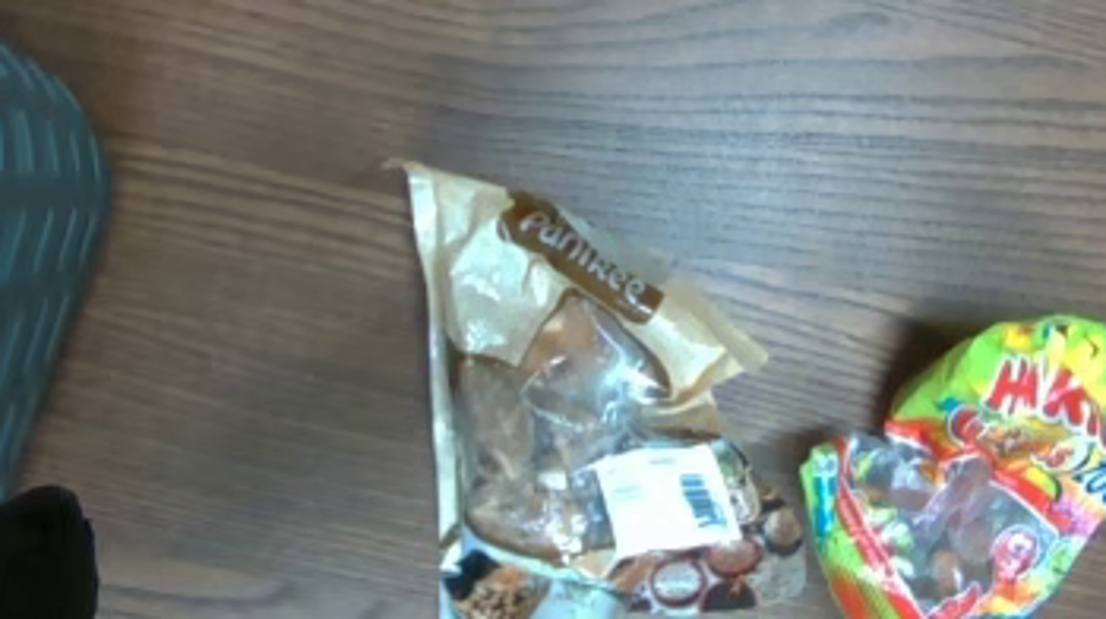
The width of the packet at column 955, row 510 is 0.094 m.
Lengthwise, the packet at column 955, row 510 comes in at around 0.155 m.
